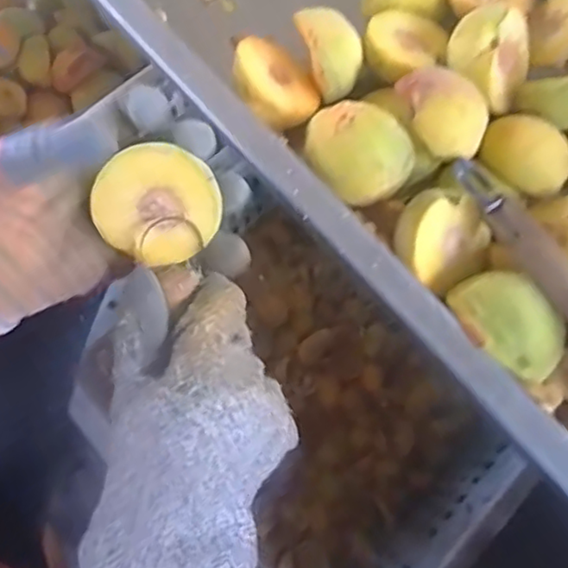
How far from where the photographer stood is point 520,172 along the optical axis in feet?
1.24

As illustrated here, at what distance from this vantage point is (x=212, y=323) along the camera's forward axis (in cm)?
28.4

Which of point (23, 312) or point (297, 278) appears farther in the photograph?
point (297, 278)

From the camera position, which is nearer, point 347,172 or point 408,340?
point 347,172

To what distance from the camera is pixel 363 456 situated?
654 millimetres

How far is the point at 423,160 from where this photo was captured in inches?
15.32

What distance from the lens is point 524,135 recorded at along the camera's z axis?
0.38 m

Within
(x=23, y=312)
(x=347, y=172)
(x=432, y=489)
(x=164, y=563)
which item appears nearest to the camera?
(x=164, y=563)

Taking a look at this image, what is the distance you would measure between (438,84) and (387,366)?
1.220 ft

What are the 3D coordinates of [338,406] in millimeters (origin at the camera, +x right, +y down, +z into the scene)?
(55, 118, 664)

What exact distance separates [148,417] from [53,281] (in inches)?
3.10

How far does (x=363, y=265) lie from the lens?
343mm

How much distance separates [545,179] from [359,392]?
0.34m

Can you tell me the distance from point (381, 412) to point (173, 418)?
42.7 centimetres

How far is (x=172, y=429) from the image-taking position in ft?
0.89

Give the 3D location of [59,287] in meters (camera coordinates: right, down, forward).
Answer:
(-0.104, 0.001, 0.302)

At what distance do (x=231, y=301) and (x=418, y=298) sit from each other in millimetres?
107

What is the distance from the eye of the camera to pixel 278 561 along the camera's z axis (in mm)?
619

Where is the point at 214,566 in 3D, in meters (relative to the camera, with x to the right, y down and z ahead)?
(-0.027, 0.110, 0.273)

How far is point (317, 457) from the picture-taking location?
0.65m

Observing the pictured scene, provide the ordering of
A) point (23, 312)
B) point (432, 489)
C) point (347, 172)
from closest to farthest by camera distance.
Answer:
point (23, 312)
point (347, 172)
point (432, 489)

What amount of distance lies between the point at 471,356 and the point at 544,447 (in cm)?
5.2

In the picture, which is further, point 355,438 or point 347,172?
point 355,438
